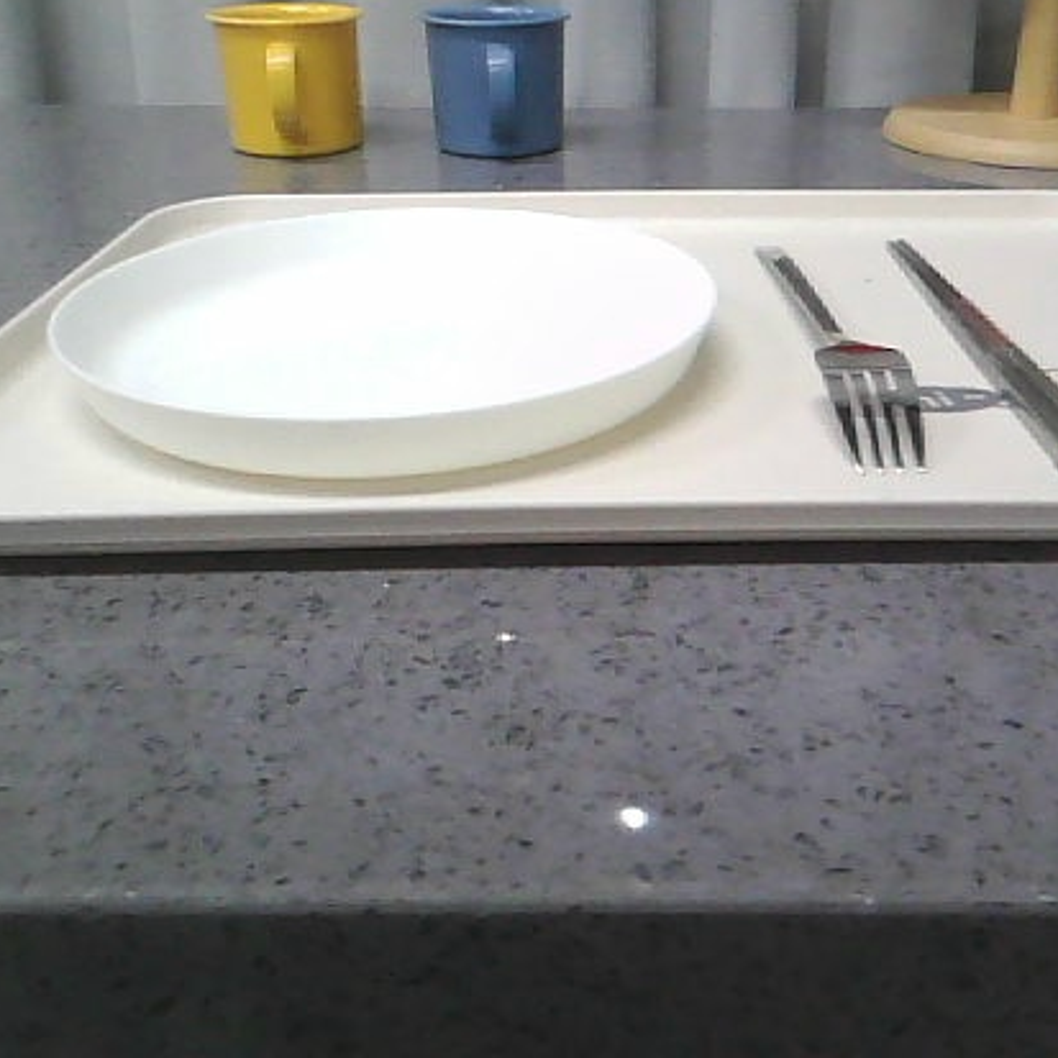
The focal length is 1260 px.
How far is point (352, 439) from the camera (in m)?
0.280
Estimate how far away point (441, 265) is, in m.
0.443
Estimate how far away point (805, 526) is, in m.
0.262
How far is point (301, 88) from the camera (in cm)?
61.6
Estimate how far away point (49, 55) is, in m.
0.821
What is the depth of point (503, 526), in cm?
26.1
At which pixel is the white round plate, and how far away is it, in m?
(170, 339), 0.384 m
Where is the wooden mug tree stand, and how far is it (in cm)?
(1033, 126), 66.2 cm
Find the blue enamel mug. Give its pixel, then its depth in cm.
(498, 67), 60.3 cm
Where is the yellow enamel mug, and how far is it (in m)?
(290, 70), 0.606 m
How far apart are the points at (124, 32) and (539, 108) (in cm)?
35.4
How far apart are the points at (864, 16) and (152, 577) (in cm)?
62.4
